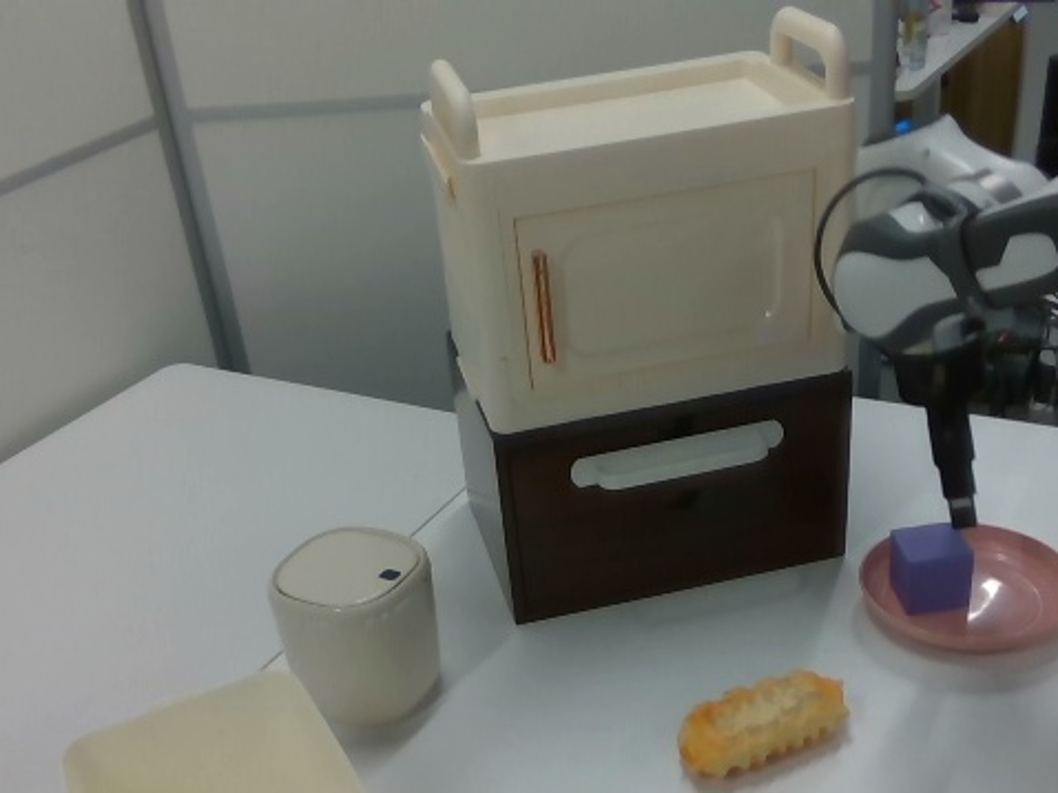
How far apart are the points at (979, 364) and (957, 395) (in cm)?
3.2
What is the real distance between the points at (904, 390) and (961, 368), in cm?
5.3
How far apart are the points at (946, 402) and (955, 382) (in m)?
0.019
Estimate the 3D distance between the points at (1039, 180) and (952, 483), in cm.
27.0
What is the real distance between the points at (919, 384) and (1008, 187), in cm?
20.1
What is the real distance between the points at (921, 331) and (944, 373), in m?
0.167
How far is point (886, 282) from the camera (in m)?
0.957
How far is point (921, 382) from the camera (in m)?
1.136
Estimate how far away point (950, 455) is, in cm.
112.8
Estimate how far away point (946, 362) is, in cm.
112.1
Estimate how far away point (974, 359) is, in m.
1.130
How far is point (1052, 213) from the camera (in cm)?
82.5
